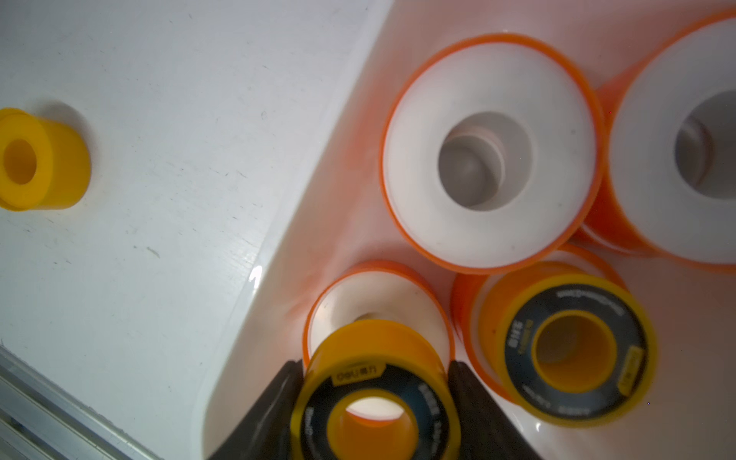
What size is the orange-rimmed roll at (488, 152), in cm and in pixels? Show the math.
Physical size ≈ 7.1 cm
Edges: (399, 97), (586, 212)
Size in pixels = √((586 - 399)² + (212 - 97)²) = 220 px
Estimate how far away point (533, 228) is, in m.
0.088
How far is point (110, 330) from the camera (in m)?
0.172
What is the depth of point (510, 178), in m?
0.095
